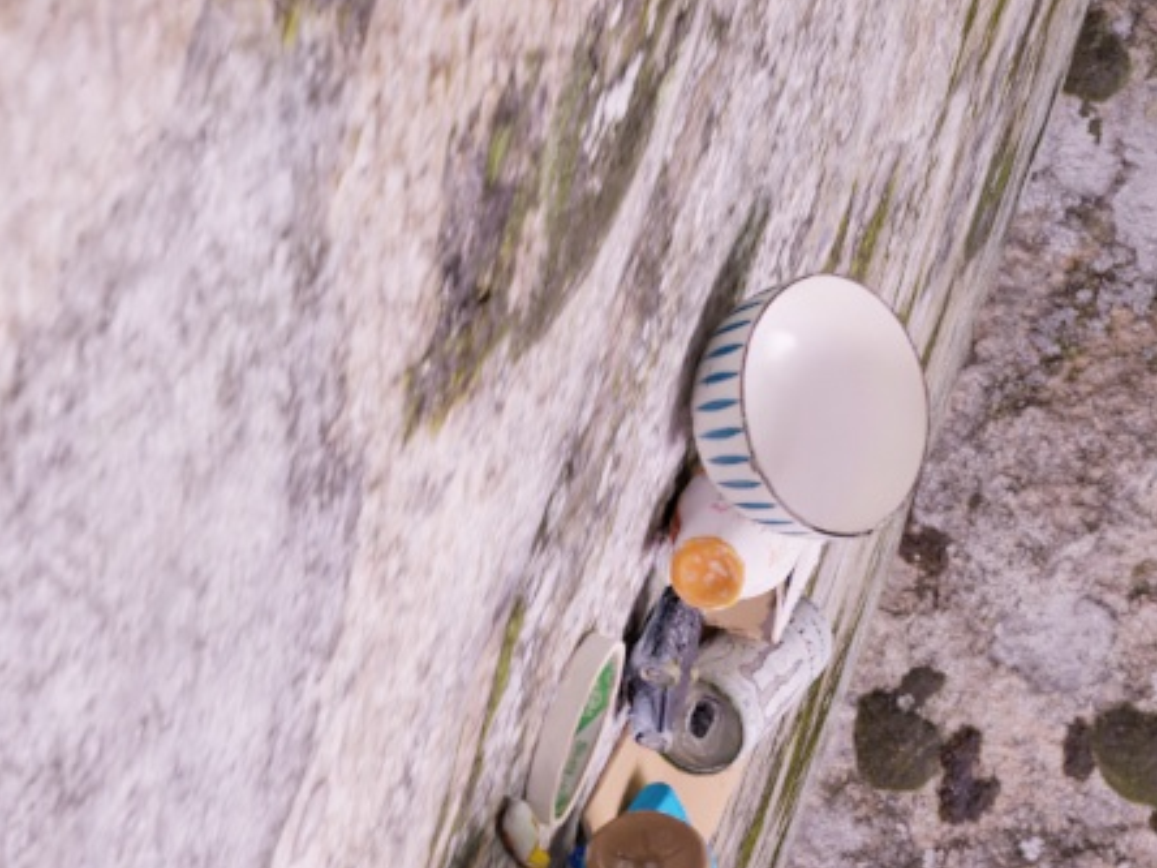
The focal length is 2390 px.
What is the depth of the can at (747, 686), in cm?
127.7
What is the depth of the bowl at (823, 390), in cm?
106.8
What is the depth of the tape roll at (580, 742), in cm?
102.7
